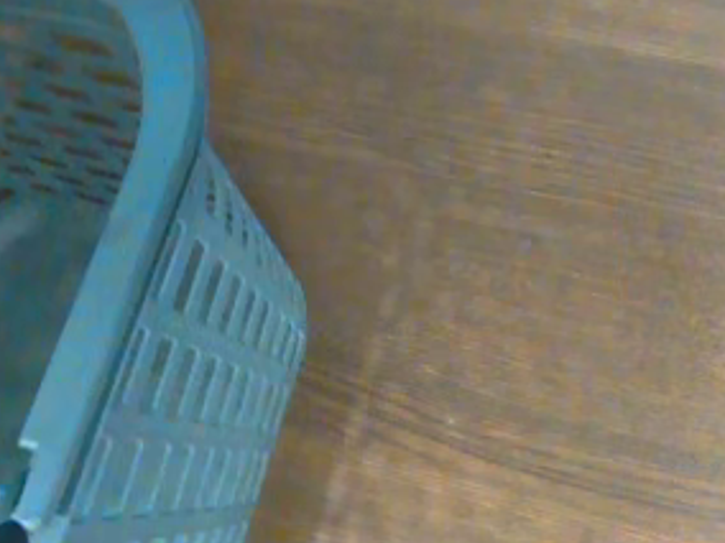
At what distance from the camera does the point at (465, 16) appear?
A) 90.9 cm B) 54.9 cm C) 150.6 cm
B)
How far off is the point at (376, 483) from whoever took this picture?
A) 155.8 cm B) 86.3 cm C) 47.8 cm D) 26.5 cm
C)
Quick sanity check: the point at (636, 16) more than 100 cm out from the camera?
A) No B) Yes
A)
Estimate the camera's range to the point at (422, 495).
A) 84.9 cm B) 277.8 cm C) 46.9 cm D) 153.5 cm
C)
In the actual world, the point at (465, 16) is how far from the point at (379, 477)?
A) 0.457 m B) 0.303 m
B)
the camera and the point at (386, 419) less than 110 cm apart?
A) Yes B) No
A)
